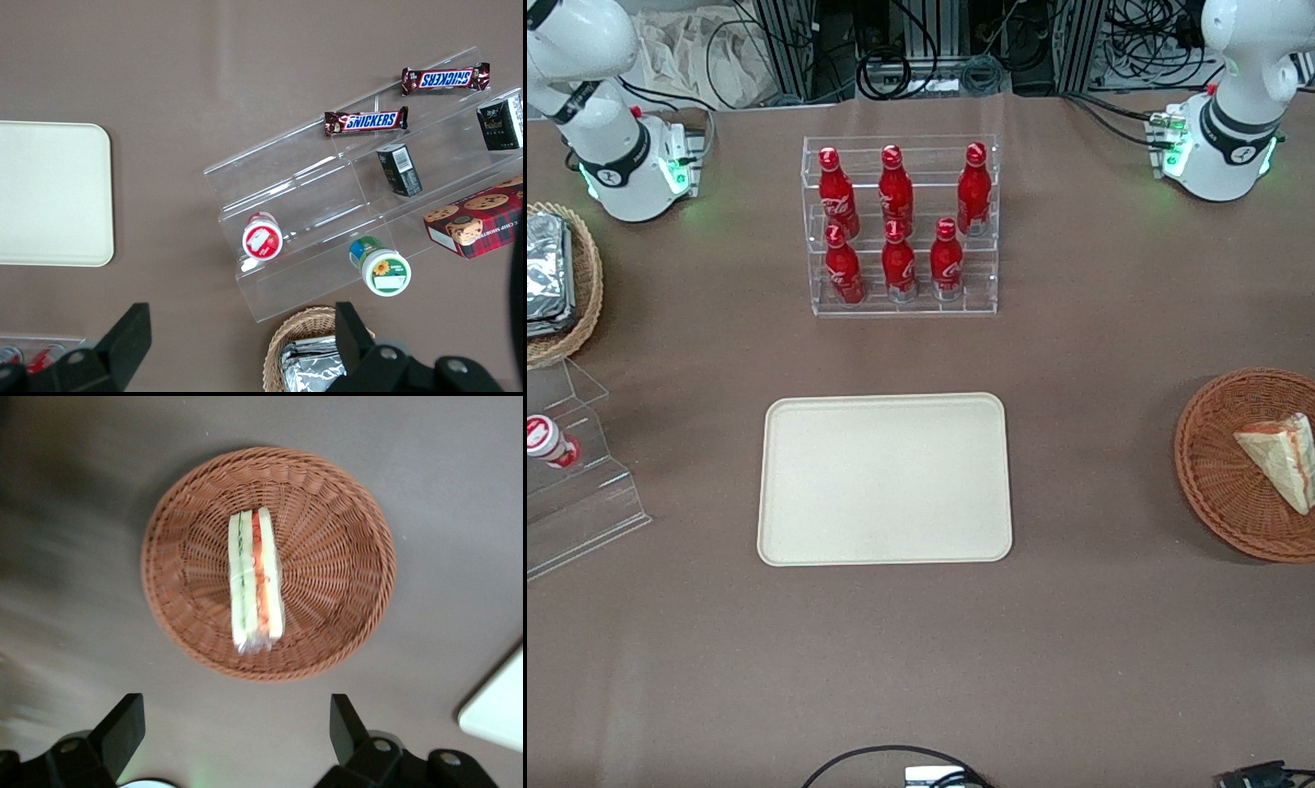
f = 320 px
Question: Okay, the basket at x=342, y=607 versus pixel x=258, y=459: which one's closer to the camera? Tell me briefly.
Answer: Pixel x=258, y=459, it seems.

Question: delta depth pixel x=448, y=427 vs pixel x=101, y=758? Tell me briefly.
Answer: The gap is 23.1cm.

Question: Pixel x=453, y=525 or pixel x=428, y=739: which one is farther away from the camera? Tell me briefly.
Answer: Pixel x=428, y=739 is further away.

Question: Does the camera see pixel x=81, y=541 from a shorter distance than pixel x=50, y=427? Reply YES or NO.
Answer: NO

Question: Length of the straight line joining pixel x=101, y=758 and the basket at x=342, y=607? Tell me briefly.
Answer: My estimate is 35.8cm.

